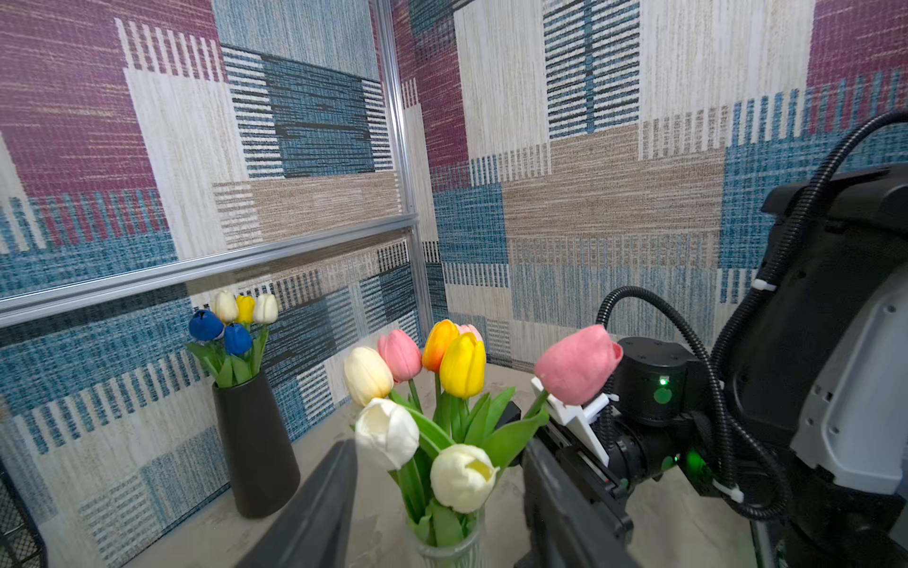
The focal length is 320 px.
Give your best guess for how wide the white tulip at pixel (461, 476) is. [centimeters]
3.6 centimeters
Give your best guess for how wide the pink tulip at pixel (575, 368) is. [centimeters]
4.2 centimeters
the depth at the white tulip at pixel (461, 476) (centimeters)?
17.9 centimeters
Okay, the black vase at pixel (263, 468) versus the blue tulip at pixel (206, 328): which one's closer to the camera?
the blue tulip
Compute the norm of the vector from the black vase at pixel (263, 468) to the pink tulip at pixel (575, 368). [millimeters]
537 millimeters
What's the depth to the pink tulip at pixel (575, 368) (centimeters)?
16.6 centimeters
